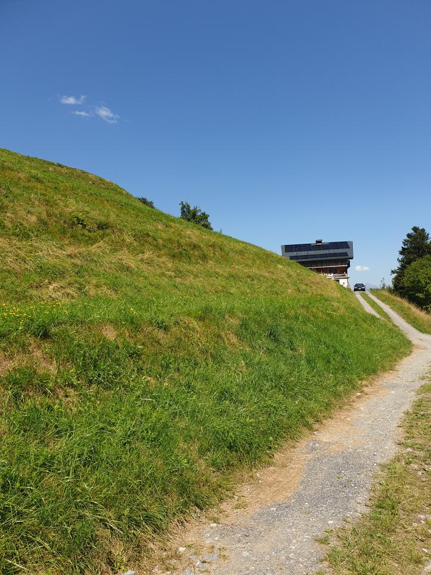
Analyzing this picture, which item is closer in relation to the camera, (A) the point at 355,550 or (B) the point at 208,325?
(A) the point at 355,550

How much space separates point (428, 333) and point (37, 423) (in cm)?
2905

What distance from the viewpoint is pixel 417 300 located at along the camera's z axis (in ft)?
155

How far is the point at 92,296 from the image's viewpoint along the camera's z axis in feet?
33.2

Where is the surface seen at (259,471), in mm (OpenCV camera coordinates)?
(662, 2795, 5477)

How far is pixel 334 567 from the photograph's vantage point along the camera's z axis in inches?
127

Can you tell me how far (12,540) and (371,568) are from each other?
320cm

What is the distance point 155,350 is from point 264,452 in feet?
9.84

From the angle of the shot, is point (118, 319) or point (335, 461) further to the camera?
point (118, 319)

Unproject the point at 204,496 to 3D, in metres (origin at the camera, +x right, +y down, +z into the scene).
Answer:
(-0.14, 2.65, 4.55)

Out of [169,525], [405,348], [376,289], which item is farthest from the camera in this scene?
[376,289]

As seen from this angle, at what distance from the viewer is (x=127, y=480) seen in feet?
13.6

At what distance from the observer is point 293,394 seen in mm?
7840

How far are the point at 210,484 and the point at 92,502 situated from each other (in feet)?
5.29

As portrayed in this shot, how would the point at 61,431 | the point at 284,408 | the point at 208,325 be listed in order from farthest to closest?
the point at 208,325 → the point at 284,408 → the point at 61,431

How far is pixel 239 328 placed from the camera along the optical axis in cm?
1022

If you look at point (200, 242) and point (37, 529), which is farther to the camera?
point (200, 242)

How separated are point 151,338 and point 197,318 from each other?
2.08 meters

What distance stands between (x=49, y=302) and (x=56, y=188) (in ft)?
39.5

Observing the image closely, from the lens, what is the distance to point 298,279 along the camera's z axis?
24.1 metres

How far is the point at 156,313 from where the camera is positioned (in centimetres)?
901

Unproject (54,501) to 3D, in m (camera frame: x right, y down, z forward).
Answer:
(-1.63, 2.17, 3.65)

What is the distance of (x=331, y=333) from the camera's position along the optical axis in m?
13.0
